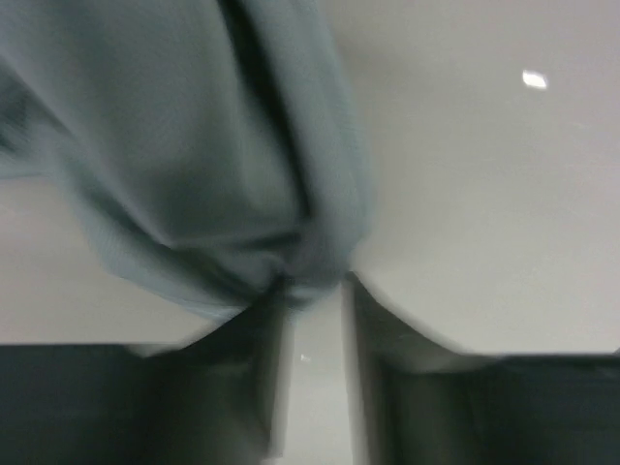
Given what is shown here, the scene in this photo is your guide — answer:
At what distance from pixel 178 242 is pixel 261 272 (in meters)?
0.033

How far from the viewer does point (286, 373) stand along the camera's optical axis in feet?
0.597

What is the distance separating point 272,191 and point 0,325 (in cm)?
13.6

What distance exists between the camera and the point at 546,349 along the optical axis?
0.596ft

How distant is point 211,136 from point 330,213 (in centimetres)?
4.5

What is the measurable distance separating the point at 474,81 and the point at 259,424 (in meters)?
0.111

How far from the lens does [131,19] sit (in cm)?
9.2

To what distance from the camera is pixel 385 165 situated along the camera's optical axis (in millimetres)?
129

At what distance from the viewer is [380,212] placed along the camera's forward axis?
0.453 ft

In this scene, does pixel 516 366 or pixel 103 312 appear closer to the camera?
pixel 516 366

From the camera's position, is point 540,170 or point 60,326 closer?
point 540,170

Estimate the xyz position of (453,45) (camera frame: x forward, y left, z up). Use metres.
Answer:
(0.110, -0.041, 0.055)

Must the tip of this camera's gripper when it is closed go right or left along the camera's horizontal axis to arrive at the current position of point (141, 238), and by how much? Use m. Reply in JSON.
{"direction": "left", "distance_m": 0.061}

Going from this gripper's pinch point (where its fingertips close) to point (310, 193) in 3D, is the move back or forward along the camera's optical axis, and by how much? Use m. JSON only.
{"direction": "back", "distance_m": 0.024}

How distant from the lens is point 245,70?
106mm

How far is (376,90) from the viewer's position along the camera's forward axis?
11.6cm

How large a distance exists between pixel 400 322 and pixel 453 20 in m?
0.085

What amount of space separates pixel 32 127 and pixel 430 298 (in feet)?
0.504

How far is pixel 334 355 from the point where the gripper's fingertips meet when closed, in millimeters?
47

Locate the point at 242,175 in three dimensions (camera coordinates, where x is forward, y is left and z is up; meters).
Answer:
(0.118, 0.022, 0.018)

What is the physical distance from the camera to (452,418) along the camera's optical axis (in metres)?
0.039

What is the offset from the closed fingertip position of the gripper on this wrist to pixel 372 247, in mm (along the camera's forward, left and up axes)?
(-3, -21, 14)

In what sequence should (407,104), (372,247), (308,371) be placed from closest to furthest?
(407,104)
(372,247)
(308,371)

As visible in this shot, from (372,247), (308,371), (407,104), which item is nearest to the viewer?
(407,104)

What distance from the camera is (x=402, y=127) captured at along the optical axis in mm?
122

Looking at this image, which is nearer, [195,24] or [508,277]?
[195,24]

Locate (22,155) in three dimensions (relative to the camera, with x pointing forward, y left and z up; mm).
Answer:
(115, 90, 24)
